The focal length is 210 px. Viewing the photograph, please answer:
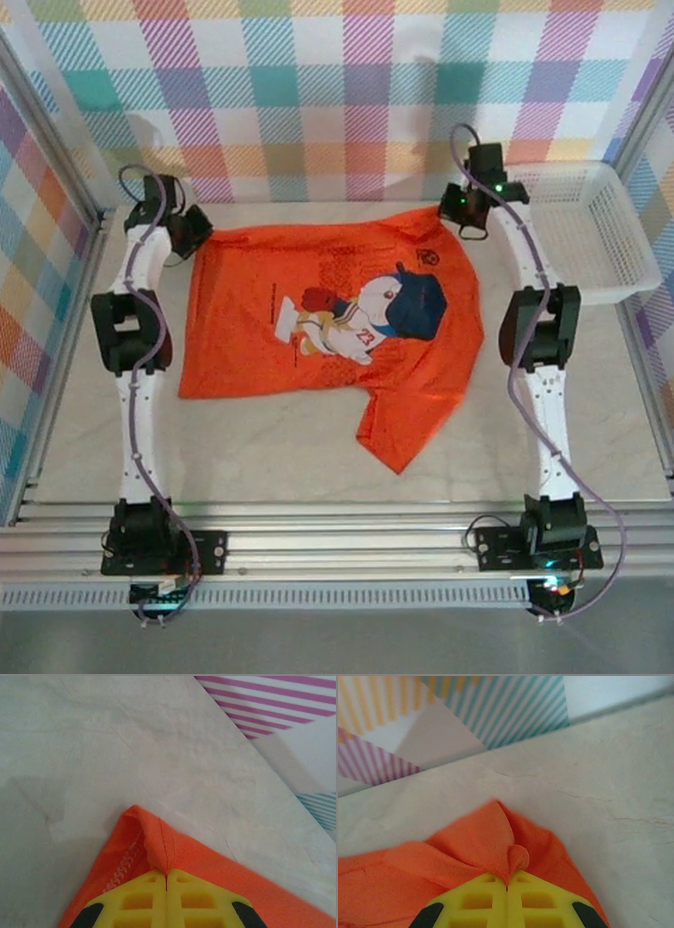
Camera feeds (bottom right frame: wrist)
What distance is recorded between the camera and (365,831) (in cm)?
26.4

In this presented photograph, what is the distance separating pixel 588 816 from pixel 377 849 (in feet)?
0.79

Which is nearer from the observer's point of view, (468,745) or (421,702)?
(421,702)

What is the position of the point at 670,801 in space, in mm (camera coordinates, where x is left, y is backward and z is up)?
(-127, -155, 1)

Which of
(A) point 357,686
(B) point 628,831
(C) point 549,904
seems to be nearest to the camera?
(C) point 549,904

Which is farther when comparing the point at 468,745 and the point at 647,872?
the point at 468,745

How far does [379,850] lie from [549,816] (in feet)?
0.66

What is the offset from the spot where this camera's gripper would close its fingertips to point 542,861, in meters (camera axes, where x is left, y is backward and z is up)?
(-0.031, -0.076, -0.013)

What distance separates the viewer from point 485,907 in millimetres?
72

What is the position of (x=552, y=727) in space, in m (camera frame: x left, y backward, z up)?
(-0.048, -0.202, 0.074)

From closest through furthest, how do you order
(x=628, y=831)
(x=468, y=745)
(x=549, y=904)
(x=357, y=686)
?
(x=549, y=904), (x=357, y=686), (x=628, y=831), (x=468, y=745)

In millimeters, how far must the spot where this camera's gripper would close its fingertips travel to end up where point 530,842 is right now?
85

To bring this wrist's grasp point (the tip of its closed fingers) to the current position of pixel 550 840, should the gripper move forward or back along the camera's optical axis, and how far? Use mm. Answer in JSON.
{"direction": "forward", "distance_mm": 82}

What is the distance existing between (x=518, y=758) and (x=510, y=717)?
41mm

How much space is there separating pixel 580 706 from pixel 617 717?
0.04 meters

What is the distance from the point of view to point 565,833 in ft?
0.58

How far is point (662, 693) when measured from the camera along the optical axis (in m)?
0.17

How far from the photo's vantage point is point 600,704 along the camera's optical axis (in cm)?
18.0

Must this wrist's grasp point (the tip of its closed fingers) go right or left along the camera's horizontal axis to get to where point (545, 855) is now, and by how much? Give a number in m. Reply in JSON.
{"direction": "right", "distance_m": 0.033}

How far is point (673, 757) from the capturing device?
16.0cm

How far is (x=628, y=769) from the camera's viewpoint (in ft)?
0.56

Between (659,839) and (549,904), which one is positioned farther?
(659,839)

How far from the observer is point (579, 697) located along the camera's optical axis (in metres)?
0.17

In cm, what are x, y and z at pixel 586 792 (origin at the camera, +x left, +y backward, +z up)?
(-7.2, -17.8, 0.9)

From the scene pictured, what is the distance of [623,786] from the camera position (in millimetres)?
168

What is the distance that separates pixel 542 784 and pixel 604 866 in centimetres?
8.7

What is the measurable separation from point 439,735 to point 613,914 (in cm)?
21.0
